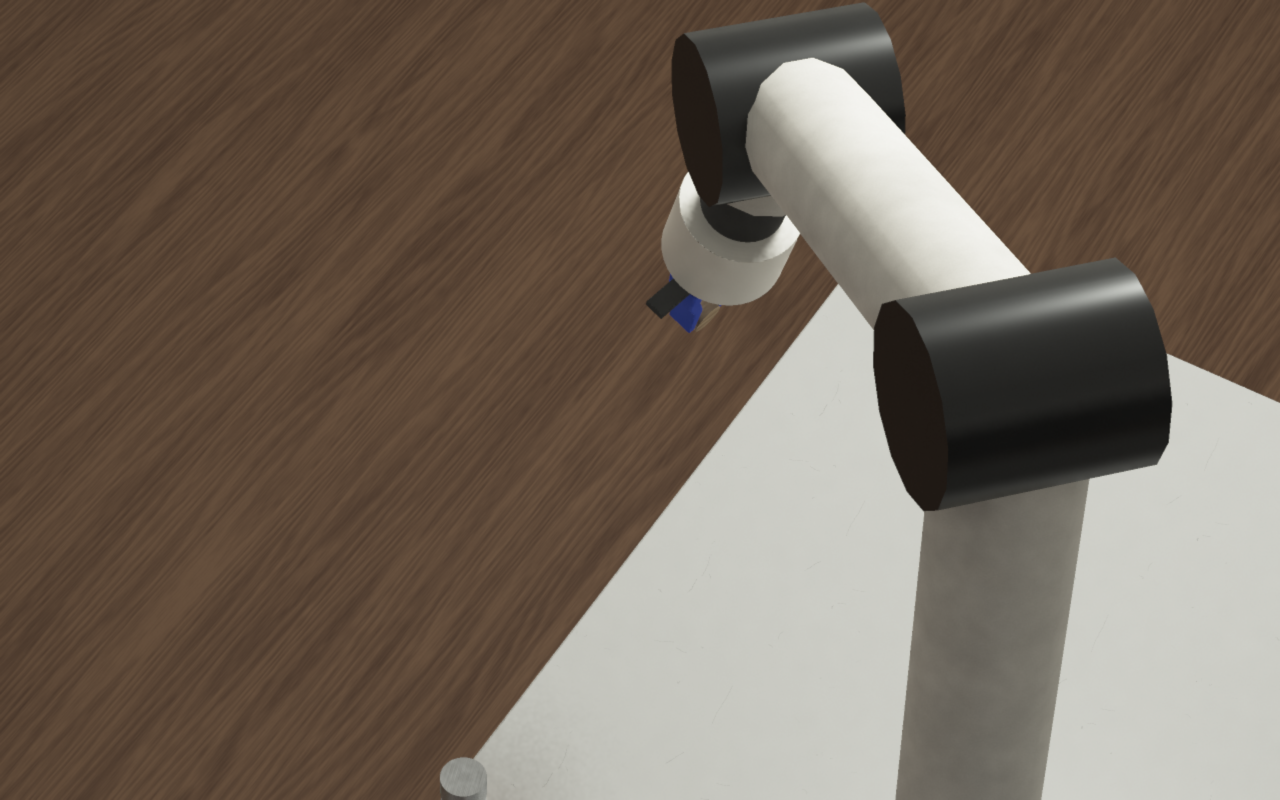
depth check: point (455,264) beyond point (846,167)?
Yes.
Which is nearest the camera out of point (935,688) and point (235,773)?
Point (935,688).
Need depth of point (1001,675) from the camera. In m, please. Roughly is fine.
1.7 meters.
